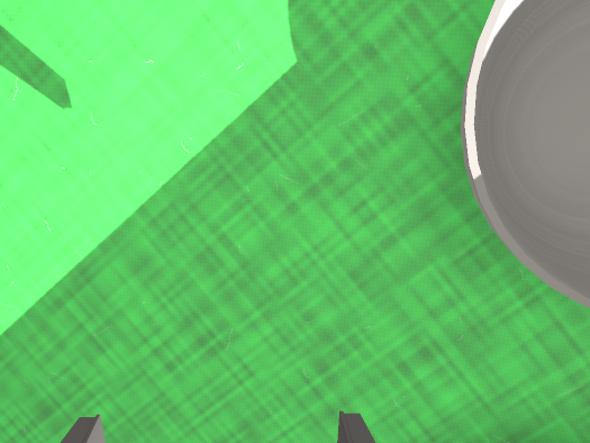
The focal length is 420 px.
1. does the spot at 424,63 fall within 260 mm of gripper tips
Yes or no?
Yes
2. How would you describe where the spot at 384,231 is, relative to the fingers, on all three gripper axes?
Right: 75 mm; up: 19 mm; forward: 115 mm
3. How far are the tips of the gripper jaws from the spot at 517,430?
187 mm
